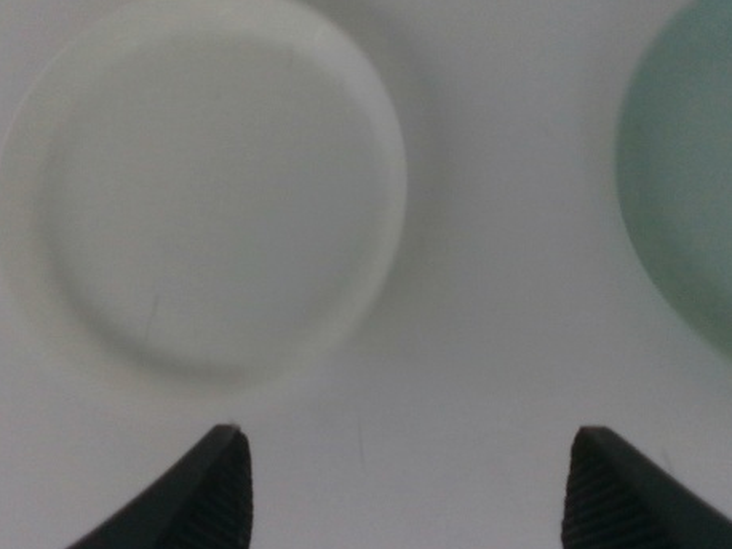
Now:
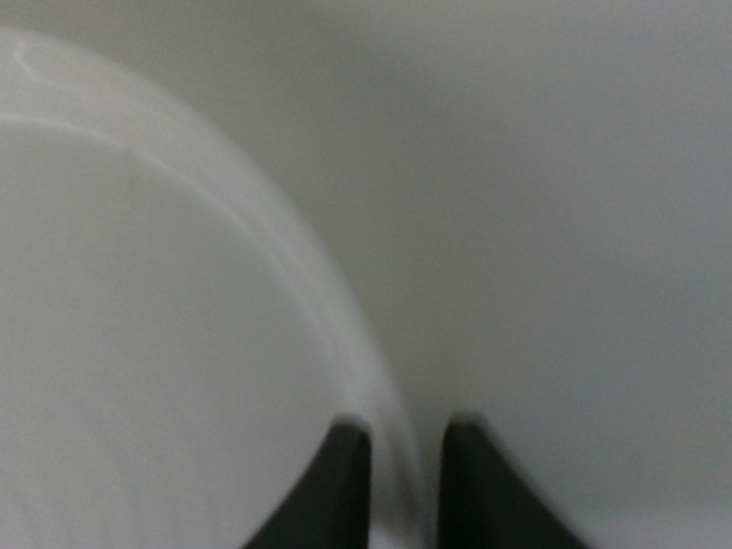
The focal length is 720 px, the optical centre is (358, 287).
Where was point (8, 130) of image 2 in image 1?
[254, 50]
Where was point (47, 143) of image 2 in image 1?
[270, 56]
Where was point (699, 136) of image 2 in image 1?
[511, 70]
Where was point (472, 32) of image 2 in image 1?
[435, 31]
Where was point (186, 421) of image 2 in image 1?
[320, 158]
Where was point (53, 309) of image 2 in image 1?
[268, 117]
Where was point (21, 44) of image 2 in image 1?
[261, 19]
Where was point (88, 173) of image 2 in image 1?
[287, 67]
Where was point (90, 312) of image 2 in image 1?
[283, 118]
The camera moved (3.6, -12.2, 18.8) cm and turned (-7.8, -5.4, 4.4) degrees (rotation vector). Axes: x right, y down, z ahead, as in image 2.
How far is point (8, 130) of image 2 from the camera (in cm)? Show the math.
Match in image 1: (254, 50)
Lens distortion: small
With the camera's turn undone = (254, 50) rotated by (7.8, 5.4, -4.4) degrees = (296, -55)
Shift in x = 296 - 8 = 288 px
Pixels from centre = 296 - 358 = -62 px
Depth = (focal length × move right - pixels from centre × move ahead) / shift = (720 × 3.6 - (-62) × 18.8) / 288 = (2592 - (-1165.6)) / 288 = 3757.6 / 288 = 13.0 cm
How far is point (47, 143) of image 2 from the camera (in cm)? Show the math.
Match in image 1: (270, 56)
Lens distortion: small
With the camera's turn undone = (270, 56) rotated by (7.8, 5.4, -4.4) degrees = (313, -50)
Shift in x = 313 - 47 = 266 px
Pixels from centre = 313 - 358 = -45 px
Depth = (focal length × move right - pixels from centre × move ahead) / shift = (720 × 3.6 - (-45) × 18.8) / 266 = (2592 - (-846)) / 266 = 3438 / 266 = 12.9 cm
